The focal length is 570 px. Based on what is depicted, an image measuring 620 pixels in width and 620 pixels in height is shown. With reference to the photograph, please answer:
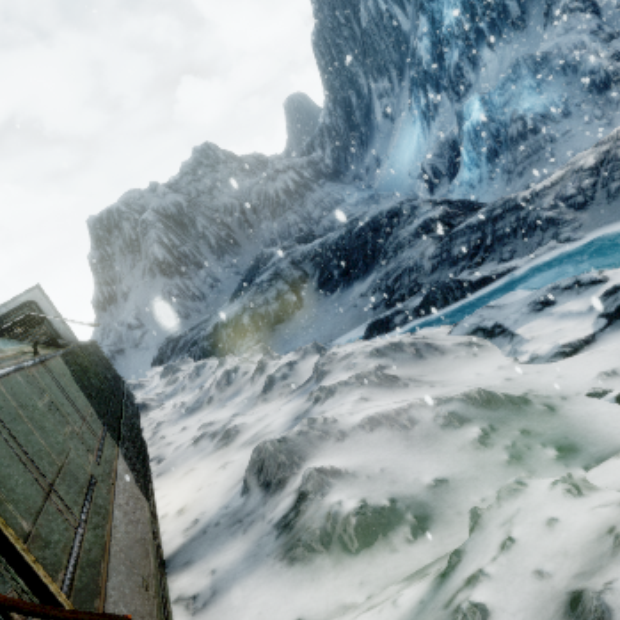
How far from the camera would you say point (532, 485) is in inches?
154

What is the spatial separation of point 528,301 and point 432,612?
8209 mm

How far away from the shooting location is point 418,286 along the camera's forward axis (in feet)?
55.1

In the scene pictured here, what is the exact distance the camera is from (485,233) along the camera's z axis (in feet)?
52.3

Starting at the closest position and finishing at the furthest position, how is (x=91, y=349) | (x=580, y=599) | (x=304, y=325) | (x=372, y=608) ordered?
(x=580, y=599) < (x=372, y=608) < (x=91, y=349) < (x=304, y=325)

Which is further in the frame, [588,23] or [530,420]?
[588,23]

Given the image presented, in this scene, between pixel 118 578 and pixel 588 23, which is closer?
pixel 118 578

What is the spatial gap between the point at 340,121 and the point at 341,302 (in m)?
33.4

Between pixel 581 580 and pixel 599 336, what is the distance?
19.3ft

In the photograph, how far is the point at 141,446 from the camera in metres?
12.1

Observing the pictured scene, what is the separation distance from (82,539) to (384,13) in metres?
46.7

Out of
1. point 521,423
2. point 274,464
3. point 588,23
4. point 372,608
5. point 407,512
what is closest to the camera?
point 372,608

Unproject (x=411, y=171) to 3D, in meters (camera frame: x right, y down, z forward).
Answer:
(6.69, -8.93, 38.68)

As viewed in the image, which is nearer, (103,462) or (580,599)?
(580,599)

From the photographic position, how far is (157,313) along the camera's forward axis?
35.4m

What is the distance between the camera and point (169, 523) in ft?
25.6

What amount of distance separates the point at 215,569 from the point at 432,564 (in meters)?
2.42

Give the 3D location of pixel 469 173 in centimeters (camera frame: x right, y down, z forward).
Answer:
(723, -604, 2647)

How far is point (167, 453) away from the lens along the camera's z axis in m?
11.6

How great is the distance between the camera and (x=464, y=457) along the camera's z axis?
581 cm

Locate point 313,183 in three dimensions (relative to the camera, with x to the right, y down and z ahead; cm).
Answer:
(24, -804, 3825)

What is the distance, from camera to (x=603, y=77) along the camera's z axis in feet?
75.4

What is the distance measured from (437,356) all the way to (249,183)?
33436 mm
